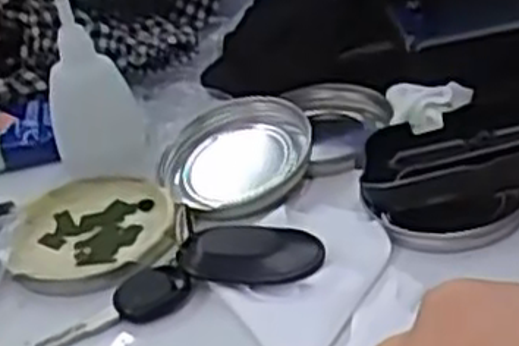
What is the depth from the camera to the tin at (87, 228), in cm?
46.9
